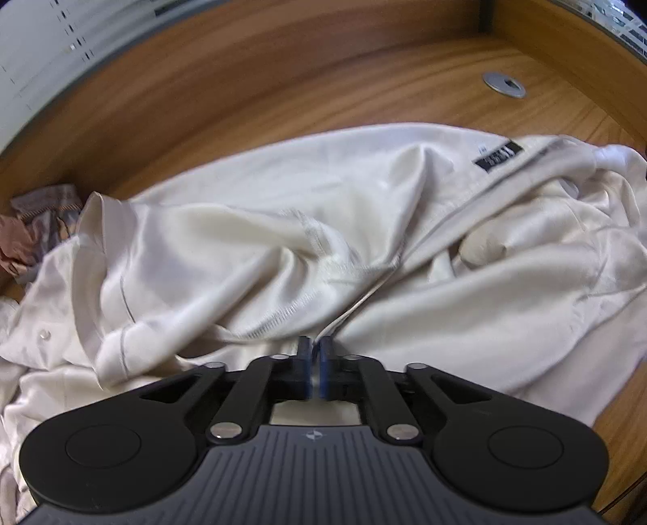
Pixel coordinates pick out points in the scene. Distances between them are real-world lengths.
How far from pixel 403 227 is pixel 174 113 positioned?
27.7 centimetres

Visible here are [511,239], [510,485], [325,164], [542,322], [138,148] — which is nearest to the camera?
[510,485]

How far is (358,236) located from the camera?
0.640 ft

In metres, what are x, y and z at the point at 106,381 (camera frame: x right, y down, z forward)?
(-0.143, 0.075, 0.154)

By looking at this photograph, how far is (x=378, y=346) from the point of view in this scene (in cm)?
16.4

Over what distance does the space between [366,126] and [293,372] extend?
0.762ft

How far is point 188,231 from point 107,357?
0.108m

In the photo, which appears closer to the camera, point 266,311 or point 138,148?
point 266,311

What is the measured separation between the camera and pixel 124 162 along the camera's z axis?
281 millimetres

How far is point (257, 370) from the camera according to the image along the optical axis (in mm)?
91

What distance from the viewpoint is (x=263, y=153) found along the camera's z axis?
0.251 m

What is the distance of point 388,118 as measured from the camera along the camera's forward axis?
0.256 meters

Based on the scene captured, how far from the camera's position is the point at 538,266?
0.159 metres

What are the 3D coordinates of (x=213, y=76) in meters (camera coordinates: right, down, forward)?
(-0.118, -0.213, 0.269)

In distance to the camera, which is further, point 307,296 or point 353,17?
point 353,17

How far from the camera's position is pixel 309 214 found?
212mm

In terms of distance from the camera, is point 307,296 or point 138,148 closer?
point 307,296

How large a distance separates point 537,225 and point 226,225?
22.5 centimetres

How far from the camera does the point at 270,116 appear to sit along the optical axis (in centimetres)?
28.2

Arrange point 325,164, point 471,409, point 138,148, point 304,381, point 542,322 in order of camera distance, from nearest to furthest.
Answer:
point 471,409 < point 304,381 < point 542,322 < point 325,164 < point 138,148

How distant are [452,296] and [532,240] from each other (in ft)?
0.265

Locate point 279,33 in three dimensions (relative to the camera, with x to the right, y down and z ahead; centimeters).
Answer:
(-4.7, -27.0, 26.7)

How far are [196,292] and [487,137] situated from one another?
0.886 feet
